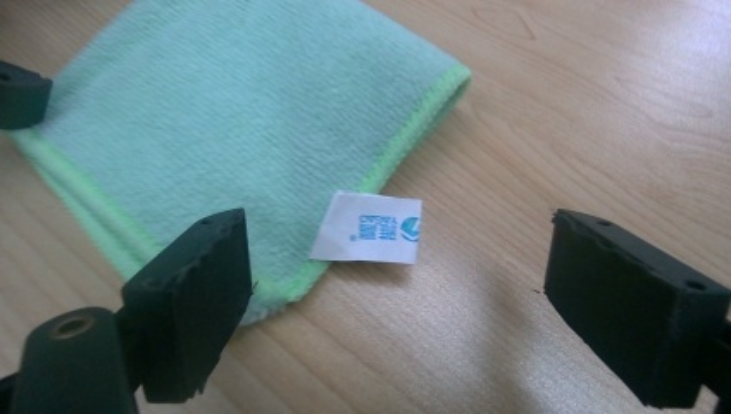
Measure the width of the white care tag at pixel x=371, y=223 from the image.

about 19 mm

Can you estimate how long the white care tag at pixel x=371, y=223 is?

about 29 mm

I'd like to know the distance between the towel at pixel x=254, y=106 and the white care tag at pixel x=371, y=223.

about 60 mm

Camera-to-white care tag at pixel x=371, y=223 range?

about 111 mm

